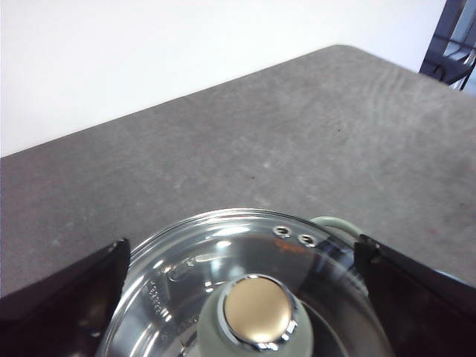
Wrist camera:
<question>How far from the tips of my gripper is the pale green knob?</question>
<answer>8.4cm</answer>
